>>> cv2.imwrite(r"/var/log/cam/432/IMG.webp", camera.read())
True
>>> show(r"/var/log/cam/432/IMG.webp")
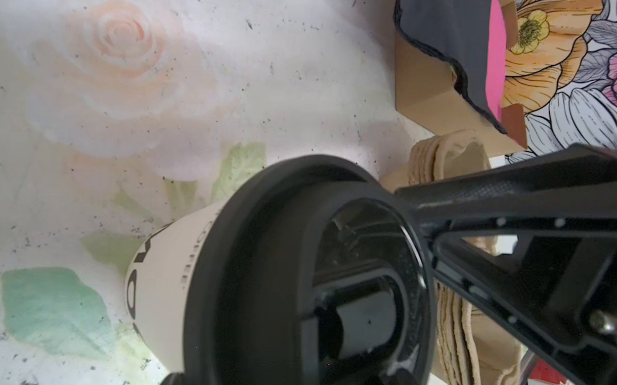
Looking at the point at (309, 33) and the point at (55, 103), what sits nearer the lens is the point at (55, 103).
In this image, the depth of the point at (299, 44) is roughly 0.25 m.
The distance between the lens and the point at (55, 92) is 0.14 m.
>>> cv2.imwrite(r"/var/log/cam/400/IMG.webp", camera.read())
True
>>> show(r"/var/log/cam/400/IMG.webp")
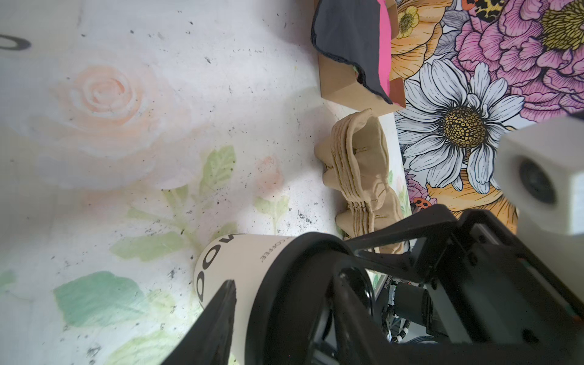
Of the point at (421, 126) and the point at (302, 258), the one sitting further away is the point at (421, 126).
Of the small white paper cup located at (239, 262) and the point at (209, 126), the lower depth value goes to the small white paper cup located at (239, 262).
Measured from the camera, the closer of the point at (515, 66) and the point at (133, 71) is the point at (133, 71).
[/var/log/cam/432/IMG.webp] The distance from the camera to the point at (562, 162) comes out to 0.14 m.
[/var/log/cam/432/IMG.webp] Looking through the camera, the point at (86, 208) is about 0.15 m away.
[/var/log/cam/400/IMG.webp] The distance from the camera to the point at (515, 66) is 0.45 m.
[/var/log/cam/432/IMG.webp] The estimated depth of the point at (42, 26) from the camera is 0.14 m.
